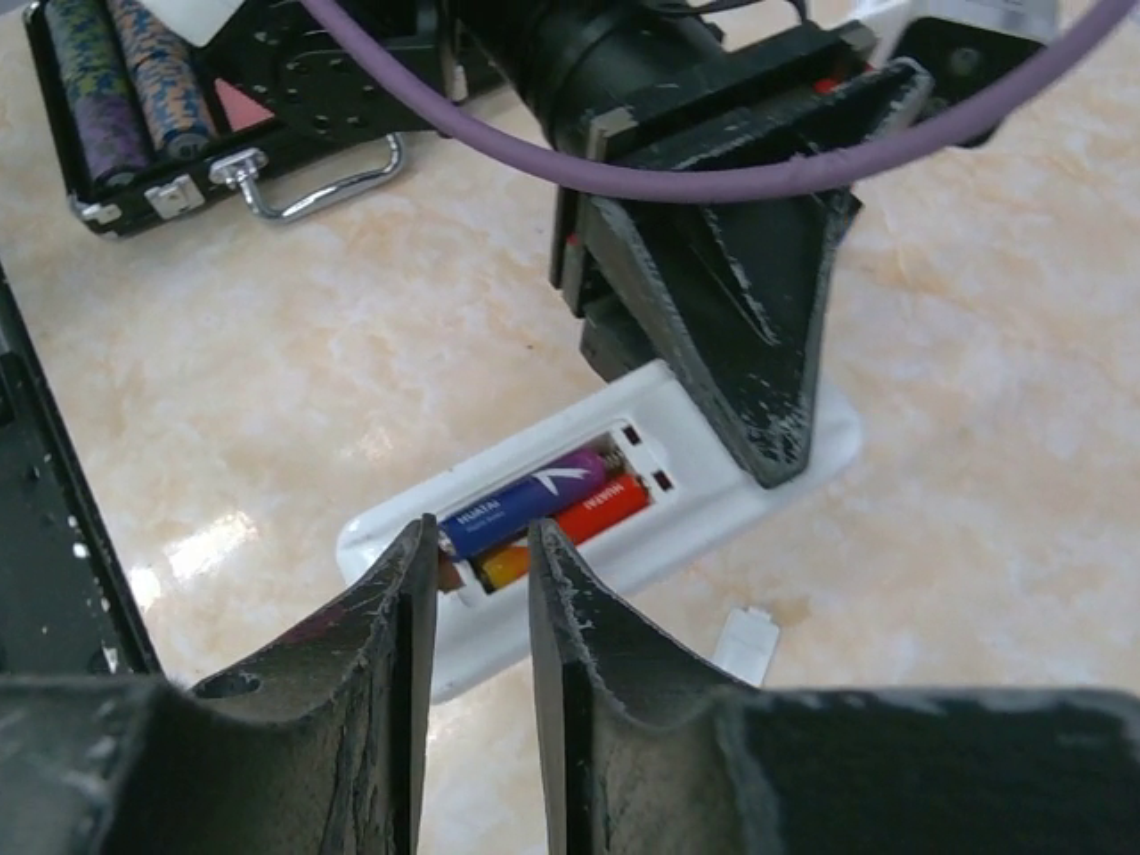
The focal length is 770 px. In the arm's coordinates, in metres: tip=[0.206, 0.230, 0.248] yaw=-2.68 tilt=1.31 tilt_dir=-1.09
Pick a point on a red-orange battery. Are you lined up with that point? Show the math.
Red-orange battery: pixel (585, 521)
Where the gripper would land if lowered vertically: (491, 574)
Error right in the picture ≈ 0.021 m
Error up in the picture ≈ 0.013 m
Picture right, in the arm's axes = (cos(yaw), sin(yaw)) = (cos(-2.68), sin(-2.68)) = (-0.895, -0.445)
Picture up, in the arm's axes = (-sin(yaw), cos(yaw)) = (0.445, -0.895)
Move = error right × picture right + error up × picture up = 0.021 × (-0.895, -0.445) + 0.013 × (0.445, -0.895) = (-0.013, -0.021) m
New position = tip + move = (0.206, 0.230) + (-0.013, -0.021) = (0.193, 0.209) m
Distance to move = √((-0.013)² + (-0.021)²) = 0.025 m
Lined up (within 0.02 m)? 0.025 ≥ 0.02, so no
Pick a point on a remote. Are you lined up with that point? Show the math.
Remote: pixel (745, 503)
Where the gripper would land if lowered vertically: (491, 574)
Error right in the picture ≈ 0.060 m
Error up in the picture ≈ 0.017 m
Picture right, in the arm's axes = (cos(yaw), sin(yaw)) = (cos(-2.68), sin(-2.68)) = (-0.895, -0.445)
Picture up, in the arm's axes = (-sin(yaw), cos(yaw)) = (0.445, -0.895)
Move = error right × picture right + error up × picture up = 0.060 × (-0.895, -0.445) + 0.017 × (0.445, -0.895) = (-0.046, -0.042) m
New position = tip + move = (0.206, 0.230) + (-0.046, -0.042) = (0.160, 0.188) m
Distance to move = √((-0.046)² + (-0.042)²) = 0.062 m
Lined up (within 0.02 m)? 0.062 ≥ 0.02, so no
